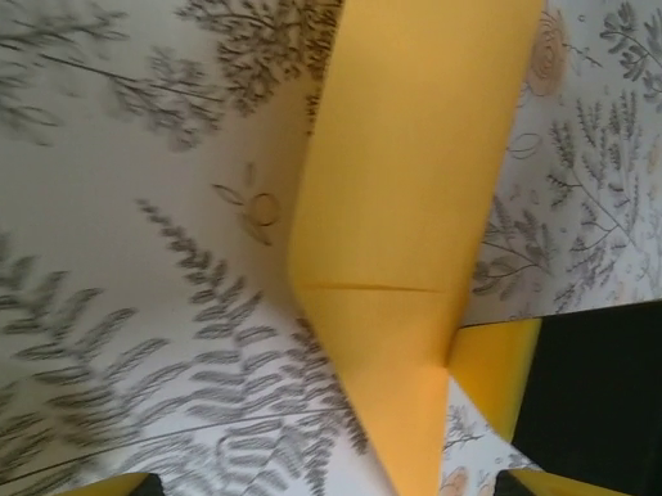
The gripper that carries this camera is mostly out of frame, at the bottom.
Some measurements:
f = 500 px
- move to the creased orange paper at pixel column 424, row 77 in tool frame: Right: 25 mm, up: 69 mm, forward: 73 mm.
